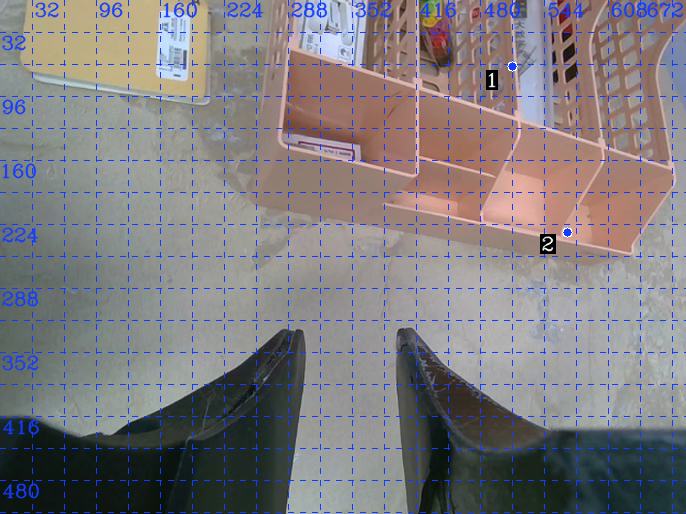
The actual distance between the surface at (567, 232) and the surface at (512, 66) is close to 174 mm.
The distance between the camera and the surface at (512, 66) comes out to 323 mm.
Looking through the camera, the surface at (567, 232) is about 420 mm away.
